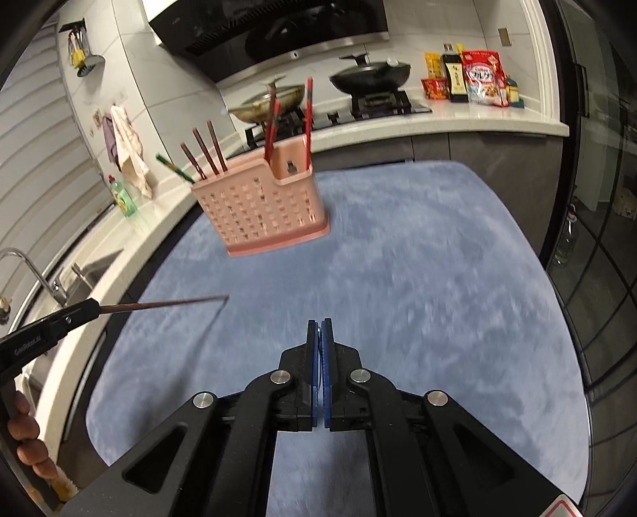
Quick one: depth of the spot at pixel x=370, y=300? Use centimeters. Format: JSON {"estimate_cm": 27.1}
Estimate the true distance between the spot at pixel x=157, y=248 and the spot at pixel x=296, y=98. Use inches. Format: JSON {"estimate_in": 29.0}
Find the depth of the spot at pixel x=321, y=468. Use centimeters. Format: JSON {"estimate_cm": 15.6}
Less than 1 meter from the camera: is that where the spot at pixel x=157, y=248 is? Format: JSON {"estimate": true}
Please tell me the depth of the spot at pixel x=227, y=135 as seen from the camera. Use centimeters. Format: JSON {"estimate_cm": 110.5}
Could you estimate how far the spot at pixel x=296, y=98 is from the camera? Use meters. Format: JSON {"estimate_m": 0.790}
